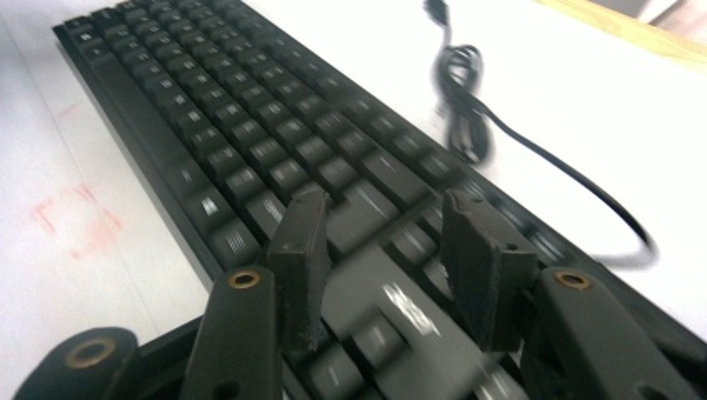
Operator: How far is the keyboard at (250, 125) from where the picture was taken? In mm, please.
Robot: 193 mm
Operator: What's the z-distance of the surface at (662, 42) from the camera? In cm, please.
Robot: 30.9 cm
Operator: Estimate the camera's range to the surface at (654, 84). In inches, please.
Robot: 10.7 in
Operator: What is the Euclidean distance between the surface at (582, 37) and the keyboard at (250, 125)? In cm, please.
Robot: 29.2 cm
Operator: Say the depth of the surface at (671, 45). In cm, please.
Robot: 30.6 cm
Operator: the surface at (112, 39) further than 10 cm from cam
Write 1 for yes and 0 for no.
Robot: 1
